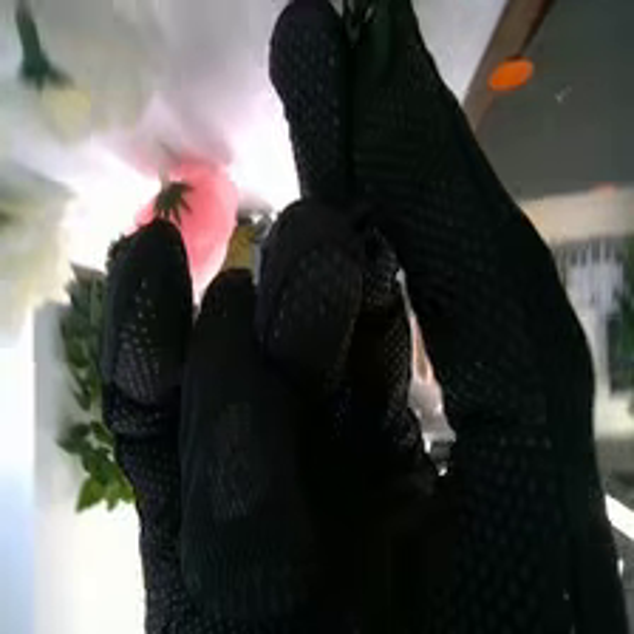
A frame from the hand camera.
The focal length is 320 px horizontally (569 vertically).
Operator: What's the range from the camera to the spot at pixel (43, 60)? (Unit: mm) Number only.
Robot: 105
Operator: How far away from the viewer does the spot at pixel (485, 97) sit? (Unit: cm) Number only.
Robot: 13.4
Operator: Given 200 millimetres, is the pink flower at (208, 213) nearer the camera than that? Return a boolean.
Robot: true
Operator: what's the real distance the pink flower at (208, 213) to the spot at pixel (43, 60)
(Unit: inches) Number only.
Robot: 2.4
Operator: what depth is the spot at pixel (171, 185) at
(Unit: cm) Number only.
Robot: 15.0
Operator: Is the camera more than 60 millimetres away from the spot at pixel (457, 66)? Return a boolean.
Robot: true
